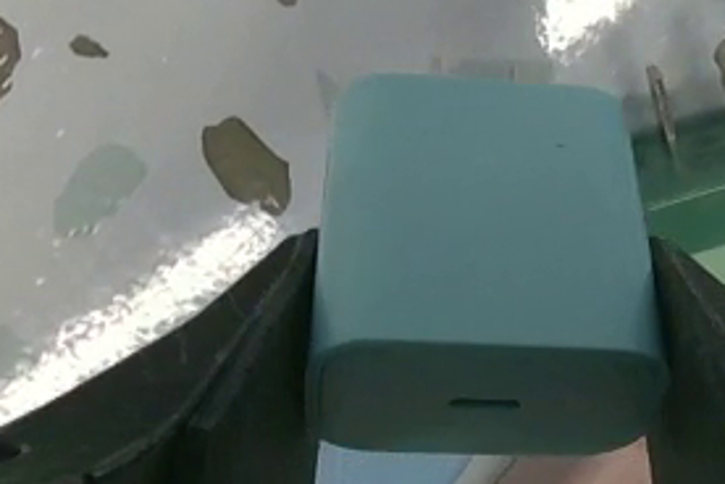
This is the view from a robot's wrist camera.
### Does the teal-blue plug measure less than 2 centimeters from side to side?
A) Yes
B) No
B)

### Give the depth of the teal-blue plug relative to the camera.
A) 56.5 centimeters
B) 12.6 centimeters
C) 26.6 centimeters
B)

